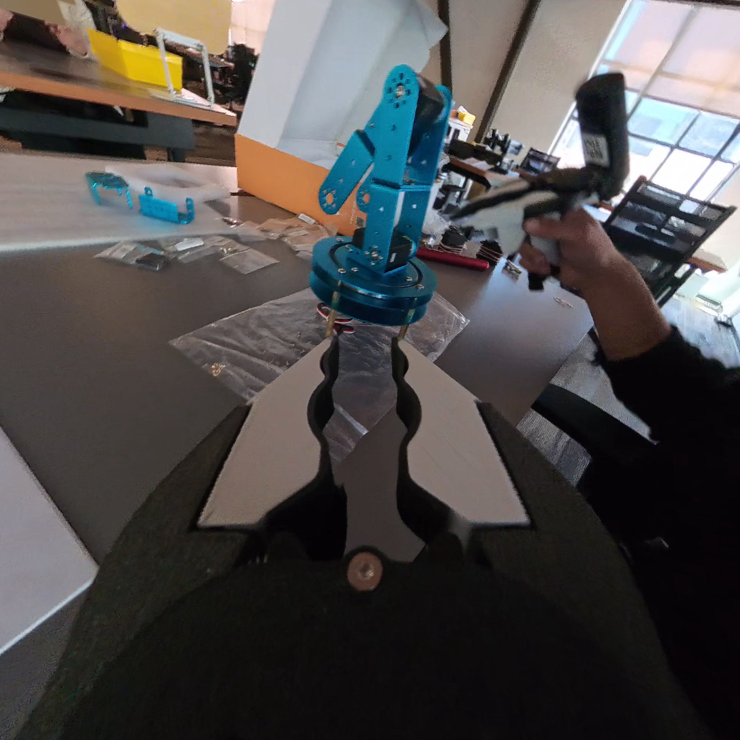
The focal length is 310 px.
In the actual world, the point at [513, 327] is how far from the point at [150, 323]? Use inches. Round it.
Around 17 in.
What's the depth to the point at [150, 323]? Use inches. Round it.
Around 10 in.
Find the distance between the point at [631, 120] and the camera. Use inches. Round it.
Around 176 in.
